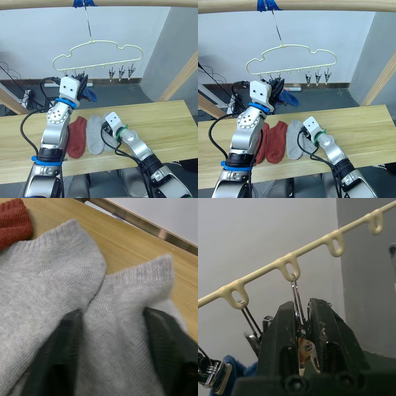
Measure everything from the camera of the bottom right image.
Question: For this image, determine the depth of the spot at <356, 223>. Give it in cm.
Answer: about 15.8 centimeters

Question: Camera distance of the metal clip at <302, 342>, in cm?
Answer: about 9.4 centimeters

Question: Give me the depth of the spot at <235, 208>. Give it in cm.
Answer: about 56.2 centimeters

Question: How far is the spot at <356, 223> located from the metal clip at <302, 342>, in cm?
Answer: about 13.0 centimeters

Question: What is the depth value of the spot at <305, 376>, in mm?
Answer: about 52 millimeters

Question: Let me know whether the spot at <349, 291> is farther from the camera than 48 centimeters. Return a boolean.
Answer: true

